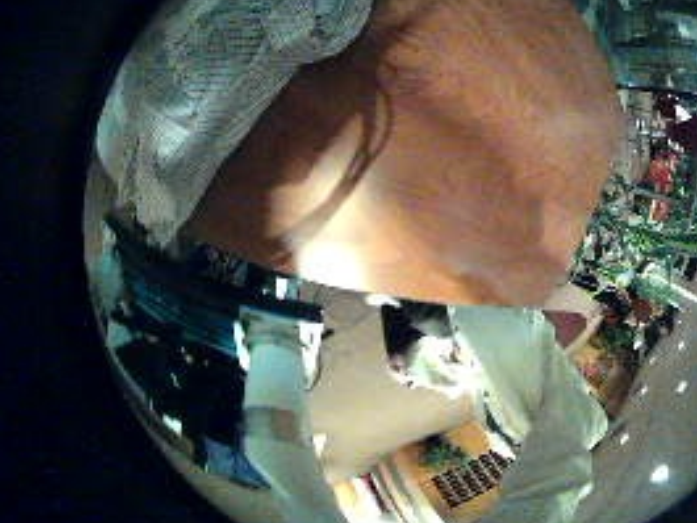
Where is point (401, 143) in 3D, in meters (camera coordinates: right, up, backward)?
(0.041, 0.108, -0.158)

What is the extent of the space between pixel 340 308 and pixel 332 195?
3.758 ft

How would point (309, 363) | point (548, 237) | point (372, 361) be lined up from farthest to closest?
point (372, 361)
point (309, 363)
point (548, 237)

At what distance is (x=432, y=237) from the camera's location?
0.21 m

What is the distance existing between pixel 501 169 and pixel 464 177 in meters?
0.06

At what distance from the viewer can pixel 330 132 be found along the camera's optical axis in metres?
0.15

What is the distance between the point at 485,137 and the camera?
0.15m

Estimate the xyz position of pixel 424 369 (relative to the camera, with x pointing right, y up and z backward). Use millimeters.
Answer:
(211, -357, -579)

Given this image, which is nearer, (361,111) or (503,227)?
(361,111)

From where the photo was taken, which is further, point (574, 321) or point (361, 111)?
point (574, 321)

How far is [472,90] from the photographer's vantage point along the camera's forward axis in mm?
124

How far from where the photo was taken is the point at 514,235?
0.21m

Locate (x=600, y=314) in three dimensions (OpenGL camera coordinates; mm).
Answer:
(3045, -964, -1117)

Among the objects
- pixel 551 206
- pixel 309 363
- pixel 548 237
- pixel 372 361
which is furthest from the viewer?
pixel 372 361

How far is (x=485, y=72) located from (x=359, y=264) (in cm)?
25.4

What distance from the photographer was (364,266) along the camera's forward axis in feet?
0.73

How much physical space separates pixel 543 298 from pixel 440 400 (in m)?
2.87

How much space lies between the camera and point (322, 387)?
174.3 cm

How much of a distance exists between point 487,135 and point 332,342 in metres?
1.50

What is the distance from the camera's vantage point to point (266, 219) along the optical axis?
0.19 m

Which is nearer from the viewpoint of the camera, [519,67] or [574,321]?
[519,67]

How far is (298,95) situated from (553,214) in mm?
394

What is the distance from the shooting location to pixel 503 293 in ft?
0.88
